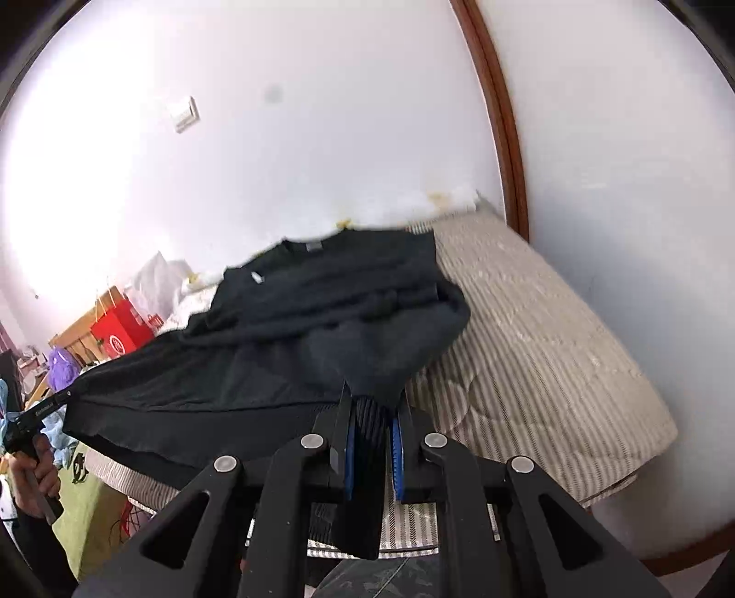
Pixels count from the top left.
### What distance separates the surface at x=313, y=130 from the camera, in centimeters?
Maybe 63.5 cm.

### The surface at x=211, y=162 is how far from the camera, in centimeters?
Looks like 66.0 cm.

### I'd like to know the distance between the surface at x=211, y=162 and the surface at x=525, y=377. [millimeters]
roughly 898 mm

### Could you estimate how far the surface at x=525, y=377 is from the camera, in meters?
Approximately 0.241 m.

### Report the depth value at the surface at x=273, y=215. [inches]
Somewhere near 29.9 in.

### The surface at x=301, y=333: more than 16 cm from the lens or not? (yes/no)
Yes

